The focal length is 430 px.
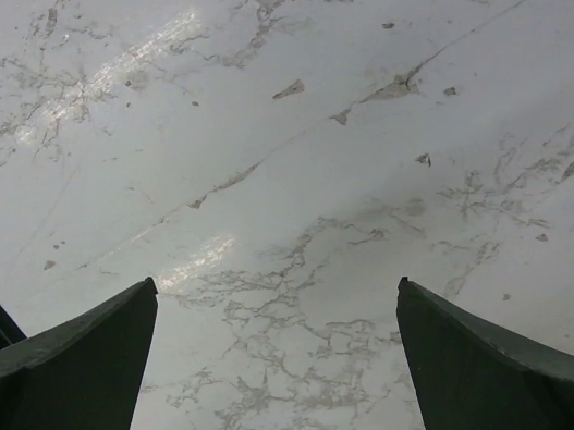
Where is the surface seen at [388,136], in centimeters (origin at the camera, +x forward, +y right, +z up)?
(27.4, 6.4, 5.0)

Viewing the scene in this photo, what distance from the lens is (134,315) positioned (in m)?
0.125

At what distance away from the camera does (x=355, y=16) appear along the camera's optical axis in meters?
0.259

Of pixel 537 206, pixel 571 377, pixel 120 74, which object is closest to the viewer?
pixel 571 377

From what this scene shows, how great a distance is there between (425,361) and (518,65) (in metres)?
0.226

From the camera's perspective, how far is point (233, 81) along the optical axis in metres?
0.264

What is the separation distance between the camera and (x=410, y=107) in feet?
0.889

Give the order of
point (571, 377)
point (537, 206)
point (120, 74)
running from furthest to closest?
point (537, 206) → point (120, 74) → point (571, 377)

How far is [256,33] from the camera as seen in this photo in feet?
0.848

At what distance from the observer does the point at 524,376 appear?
2.83 inches

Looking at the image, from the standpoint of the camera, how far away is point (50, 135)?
266 millimetres

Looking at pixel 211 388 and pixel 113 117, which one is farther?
pixel 211 388

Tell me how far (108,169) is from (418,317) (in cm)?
22.0

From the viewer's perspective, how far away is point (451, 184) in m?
0.283

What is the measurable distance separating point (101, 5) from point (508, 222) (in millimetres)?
291

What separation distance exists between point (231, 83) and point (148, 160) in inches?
2.81

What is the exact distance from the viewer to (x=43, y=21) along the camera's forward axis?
0.252m

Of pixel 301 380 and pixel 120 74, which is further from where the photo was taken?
pixel 301 380

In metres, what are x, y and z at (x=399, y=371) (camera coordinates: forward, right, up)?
(0.310, 0.083, -0.116)

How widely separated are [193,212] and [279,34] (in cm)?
12.3

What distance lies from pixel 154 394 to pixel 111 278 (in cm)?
9.4

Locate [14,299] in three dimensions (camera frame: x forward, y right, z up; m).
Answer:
(0.287, -0.189, -0.059)
